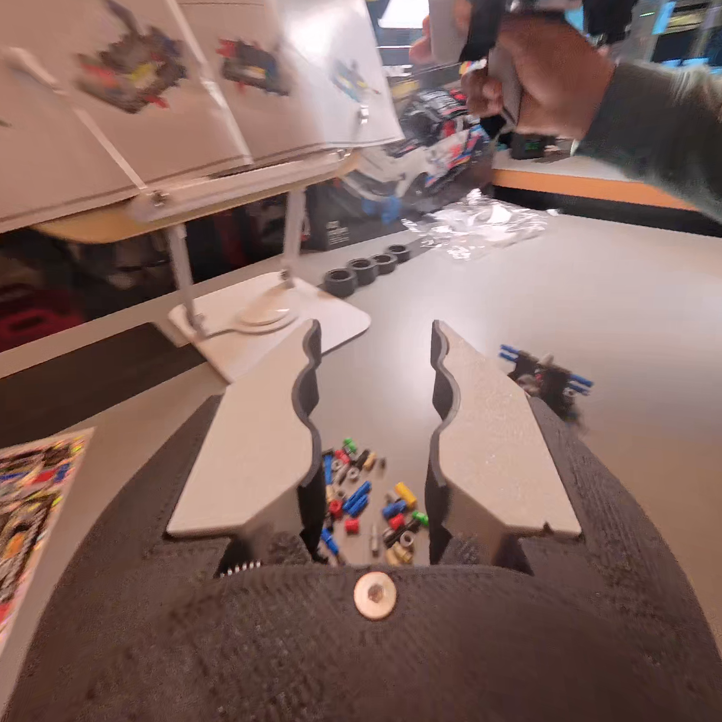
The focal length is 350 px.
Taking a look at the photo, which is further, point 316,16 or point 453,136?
point 453,136

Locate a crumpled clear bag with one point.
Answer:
(480, 224)

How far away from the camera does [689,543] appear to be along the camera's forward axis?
0.625 feet

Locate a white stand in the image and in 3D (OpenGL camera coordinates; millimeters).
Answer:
(277, 323), at (-94, 44, -405)

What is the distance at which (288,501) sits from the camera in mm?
69

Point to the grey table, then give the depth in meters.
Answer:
[592,300], 0.402 meters

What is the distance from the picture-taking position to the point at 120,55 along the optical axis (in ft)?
0.762

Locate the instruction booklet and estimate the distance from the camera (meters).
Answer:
[119, 75], 0.233 meters

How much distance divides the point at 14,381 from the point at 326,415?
1.087ft

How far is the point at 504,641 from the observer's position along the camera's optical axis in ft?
0.149

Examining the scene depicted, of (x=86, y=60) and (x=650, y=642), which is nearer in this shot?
(x=650, y=642)

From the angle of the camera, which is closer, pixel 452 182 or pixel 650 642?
pixel 650 642

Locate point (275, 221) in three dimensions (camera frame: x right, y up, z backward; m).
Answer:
(-0.585, 0.983, -2.460)

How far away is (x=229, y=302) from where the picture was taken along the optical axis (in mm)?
463

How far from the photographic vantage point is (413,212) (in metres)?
0.639

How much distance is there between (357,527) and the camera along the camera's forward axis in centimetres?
21.4

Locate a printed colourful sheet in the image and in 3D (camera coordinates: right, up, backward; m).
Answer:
(11, 526), at (-0.228, -0.107, -0.242)

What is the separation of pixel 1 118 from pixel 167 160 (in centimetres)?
8.0

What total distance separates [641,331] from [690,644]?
39.3 cm

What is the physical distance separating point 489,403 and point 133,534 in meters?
0.080

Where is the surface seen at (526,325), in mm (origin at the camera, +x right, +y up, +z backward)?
(183, 40, -373)

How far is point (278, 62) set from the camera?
0.998 feet
